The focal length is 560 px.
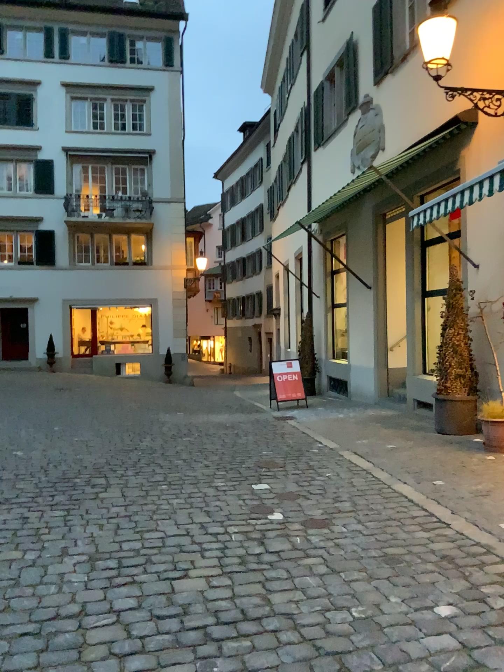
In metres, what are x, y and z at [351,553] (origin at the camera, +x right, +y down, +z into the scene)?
(0.61, 1.36, 3.36)

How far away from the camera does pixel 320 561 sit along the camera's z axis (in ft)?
10.6

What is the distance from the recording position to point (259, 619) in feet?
8.52

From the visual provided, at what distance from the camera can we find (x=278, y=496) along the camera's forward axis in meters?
4.57

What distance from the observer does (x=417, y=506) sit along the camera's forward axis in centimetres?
423

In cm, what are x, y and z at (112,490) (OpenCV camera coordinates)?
(-115, 135, 462)

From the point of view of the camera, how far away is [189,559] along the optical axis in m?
3.27

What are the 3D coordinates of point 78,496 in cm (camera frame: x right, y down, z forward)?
(-138, 135, 447)

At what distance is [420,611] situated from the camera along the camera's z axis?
8.74ft

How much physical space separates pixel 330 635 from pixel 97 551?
157 centimetres

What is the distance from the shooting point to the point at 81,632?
246 cm

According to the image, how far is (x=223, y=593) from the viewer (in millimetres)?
2848

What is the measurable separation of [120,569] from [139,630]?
25.7 inches

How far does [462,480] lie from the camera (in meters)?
4.84
